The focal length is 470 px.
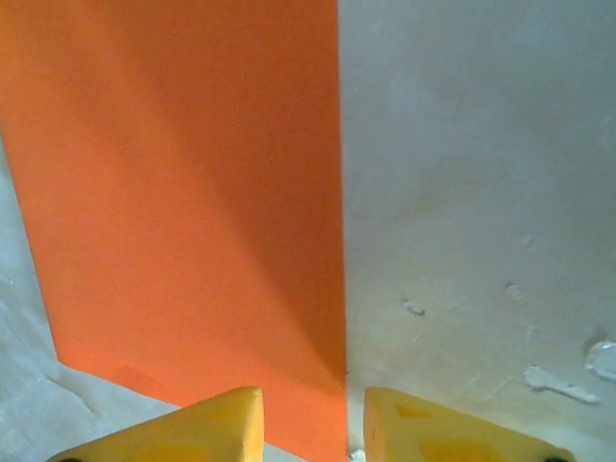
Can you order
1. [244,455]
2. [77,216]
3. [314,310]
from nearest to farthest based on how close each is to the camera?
1. [244,455]
2. [314,310]
3. [77,216]

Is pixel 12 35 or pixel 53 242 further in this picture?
pixel 53 242

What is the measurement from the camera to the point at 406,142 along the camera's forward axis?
0.236 ft

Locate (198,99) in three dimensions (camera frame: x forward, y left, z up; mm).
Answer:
(89, 21, 25)

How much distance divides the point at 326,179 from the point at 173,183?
1.44 inches

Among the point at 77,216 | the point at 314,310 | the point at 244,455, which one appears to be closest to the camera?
the point at 244,455

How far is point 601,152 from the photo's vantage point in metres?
0.06

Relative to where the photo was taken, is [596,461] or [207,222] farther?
[207,222]

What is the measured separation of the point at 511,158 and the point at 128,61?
74 millimetres

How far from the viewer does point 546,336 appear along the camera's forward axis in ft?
0.24

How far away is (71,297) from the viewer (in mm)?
138

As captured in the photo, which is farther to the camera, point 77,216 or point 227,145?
point 77,216

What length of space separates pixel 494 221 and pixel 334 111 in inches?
1.19

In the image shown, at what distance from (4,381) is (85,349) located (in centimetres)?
7.2

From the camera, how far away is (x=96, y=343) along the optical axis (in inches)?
5.53

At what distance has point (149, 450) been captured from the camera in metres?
0.07

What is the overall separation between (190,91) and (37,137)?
54 mm

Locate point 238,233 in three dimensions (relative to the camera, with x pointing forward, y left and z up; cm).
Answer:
(9.6, 1.4, 0.0)

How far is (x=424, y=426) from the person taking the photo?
2.85 inches

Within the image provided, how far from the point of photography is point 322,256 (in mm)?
87

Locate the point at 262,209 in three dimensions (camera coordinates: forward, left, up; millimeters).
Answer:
(90, 9, 4)

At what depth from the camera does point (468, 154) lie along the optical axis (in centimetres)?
6.8

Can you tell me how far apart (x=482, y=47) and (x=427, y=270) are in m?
0.04
